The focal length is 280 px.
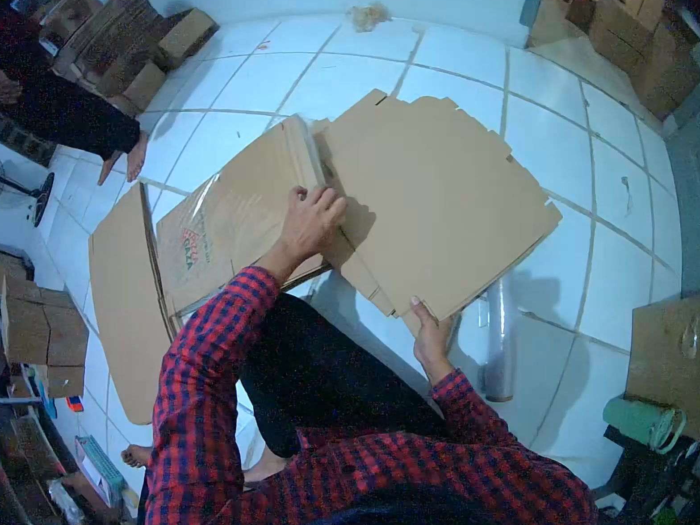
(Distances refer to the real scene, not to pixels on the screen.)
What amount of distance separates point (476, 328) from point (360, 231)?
0.322 meters

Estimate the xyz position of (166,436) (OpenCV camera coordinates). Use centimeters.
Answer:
(-15.9, 15.2, 16.4)

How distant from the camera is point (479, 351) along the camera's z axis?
1.694ft

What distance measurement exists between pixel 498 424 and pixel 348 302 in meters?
0.382

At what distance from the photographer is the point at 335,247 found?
1.696 feet

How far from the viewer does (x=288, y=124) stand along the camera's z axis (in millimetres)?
510

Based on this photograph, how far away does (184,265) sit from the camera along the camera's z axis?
1.926 feet

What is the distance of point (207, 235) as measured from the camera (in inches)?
22.27

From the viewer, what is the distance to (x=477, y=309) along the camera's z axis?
1.788 ft

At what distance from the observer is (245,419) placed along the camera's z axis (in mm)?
548

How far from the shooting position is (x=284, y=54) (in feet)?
2.512

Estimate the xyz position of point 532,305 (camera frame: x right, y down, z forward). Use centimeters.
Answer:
(39.7, 9.5, 49.7)

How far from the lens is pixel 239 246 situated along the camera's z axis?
521mm

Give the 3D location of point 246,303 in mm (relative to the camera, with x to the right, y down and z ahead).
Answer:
(-127, 50, 319)

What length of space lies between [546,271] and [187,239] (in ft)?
2.811

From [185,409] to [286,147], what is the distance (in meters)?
0.473
